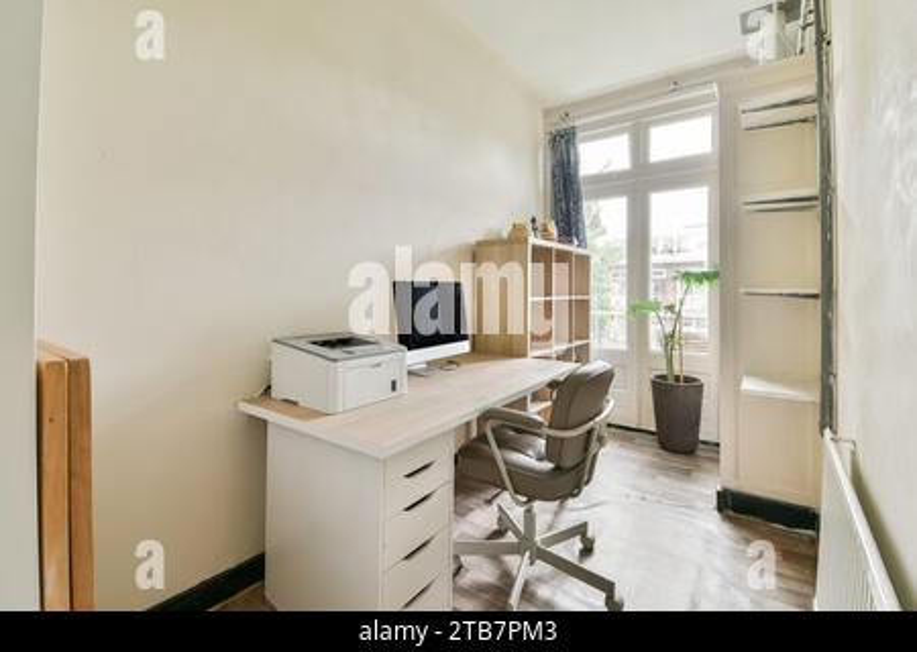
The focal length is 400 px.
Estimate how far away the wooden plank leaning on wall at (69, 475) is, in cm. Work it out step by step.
Edges: (62, 346), (67, 610)
Real span ≈ 37.5 cm
Span in pixels = √((67 - 62)² + (610 - 346)²) = 264 px
Depth = focal length × real span / span in pixels = 400 × 37.5 / 264 = 56.8 cm
